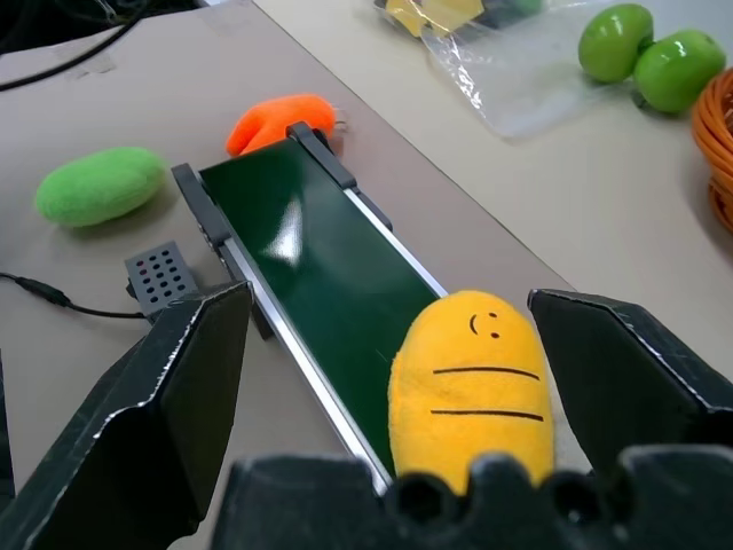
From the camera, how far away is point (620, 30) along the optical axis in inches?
18.16

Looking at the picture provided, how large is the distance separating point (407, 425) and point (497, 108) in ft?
1.323

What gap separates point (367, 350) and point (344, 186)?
0.134 meters

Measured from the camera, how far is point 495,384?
16.7 cm

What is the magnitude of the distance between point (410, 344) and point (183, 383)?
0.473 ft

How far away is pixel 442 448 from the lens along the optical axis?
0.529 feet

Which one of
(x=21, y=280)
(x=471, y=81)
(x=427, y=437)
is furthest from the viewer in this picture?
(x=471, y=81)

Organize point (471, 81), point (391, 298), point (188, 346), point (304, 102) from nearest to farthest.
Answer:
point (188, 346)
point (391, 298)
point (304, 102)
point (471, 81)

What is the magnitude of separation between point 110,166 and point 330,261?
220 mm

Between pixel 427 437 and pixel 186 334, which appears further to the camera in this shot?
pixel 427 437

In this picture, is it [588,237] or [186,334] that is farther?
[588,237]

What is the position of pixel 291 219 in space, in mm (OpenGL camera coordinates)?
(-45, 36, -309)

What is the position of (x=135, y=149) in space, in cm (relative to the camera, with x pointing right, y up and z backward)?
(-19.2, 10.6, -39.3)

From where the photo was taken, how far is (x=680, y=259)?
0.355 m

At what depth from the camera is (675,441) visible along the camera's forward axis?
61mm

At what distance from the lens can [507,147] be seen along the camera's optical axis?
1.489 feet

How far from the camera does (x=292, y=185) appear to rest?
0.332 m

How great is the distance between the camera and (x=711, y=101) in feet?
1.205

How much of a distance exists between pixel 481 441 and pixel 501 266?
0.223 m

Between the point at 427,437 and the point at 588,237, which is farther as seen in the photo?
the point at 588,237

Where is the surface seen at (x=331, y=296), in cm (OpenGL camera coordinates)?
(-1.6, -1.4, -26.6)

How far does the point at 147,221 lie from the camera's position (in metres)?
0.392

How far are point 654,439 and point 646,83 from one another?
49.8 cm
